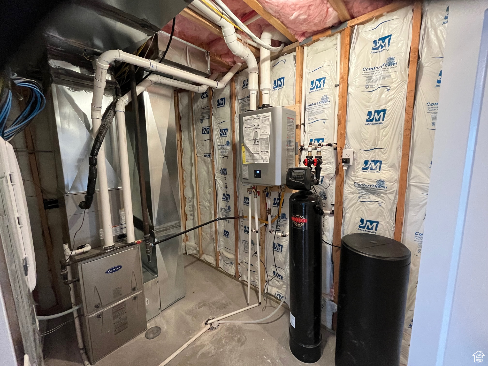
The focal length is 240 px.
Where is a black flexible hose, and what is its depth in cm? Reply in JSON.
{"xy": [96, 148], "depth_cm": 182.1}
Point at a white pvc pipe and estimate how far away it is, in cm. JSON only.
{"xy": [249, 249], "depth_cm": 234.2}
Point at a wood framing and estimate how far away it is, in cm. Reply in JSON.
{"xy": [339, 154], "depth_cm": 195.5}
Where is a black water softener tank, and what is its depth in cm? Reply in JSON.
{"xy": [304, 275], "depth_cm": 185.5}
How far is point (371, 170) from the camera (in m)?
1.848
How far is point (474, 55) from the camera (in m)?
0.732
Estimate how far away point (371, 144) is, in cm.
182.8
